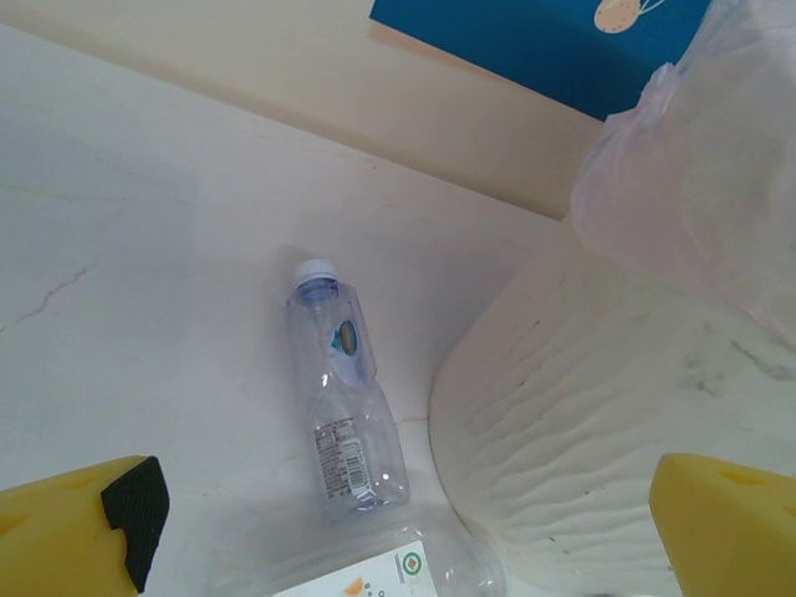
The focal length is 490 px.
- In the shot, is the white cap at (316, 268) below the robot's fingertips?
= no
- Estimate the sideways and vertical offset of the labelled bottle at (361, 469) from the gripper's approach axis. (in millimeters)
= left 24 / down 139
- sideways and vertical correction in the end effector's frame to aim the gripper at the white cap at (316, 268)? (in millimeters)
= left 64 / down 65
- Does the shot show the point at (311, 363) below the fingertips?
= no
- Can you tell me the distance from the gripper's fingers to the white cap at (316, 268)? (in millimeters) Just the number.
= 282
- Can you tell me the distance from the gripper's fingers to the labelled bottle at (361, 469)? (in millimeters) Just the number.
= 200
